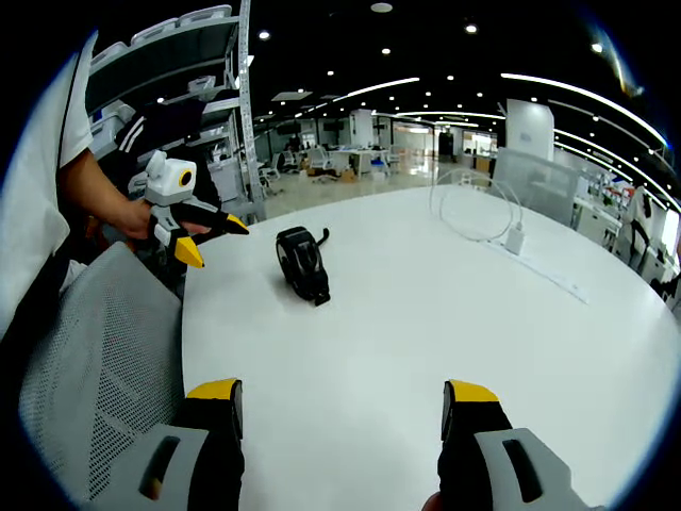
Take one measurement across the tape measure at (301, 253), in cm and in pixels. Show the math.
True size ≈ 10.1 cm
Edge pixels: (301, 226), (303, 298)
Apparent size = √((303 − 301)² + (298 − 226)²) = 72 px
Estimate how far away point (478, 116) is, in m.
4.185
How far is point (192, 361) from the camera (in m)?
0.215
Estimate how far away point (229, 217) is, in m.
0.333
